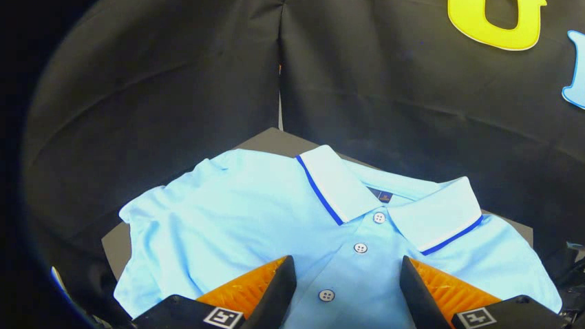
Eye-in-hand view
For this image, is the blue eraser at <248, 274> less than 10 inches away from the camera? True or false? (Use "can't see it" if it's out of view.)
can't see it

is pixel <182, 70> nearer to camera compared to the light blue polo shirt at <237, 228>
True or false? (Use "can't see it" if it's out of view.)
False

